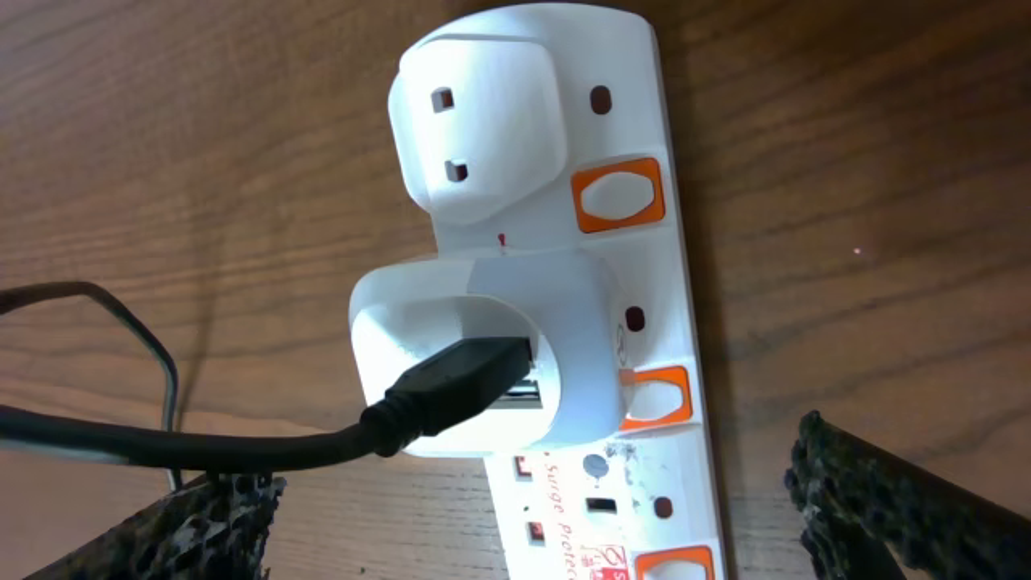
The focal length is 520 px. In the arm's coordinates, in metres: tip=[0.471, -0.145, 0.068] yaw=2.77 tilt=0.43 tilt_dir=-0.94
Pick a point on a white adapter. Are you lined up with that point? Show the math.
White adapter: pixel (527, 107)
Where the gripper would land: (541, 434)
Gap right in the image ≈ -0.014 m
Gap up in the image ≈ 0.071 m
Image right, in the arm's axes = (cos(yaw), sin(yaw)) = (cos(2.77), sin(2.77)) = (-0.932, 0.363)
Image up, in the arm's axes = (-sin(yaw), cos(yaw)) = (-0.363, -0.932)
Move = gap right × image right + gap up × image up = -0.014 × (-0.932, 0.363) + 0.071 × (-0.363, -0.932) = (-0.013, -0.071) m
Target = tip + move = (0.471, -0.145) + (-0.013, -0.071) = (0.458, -0.216) m
Length of the move = √((-0.013)² + (-0.071)²) = 0.072 m
Lined up (within 0.02 m)? 0.072 ≥ 0.02, so no
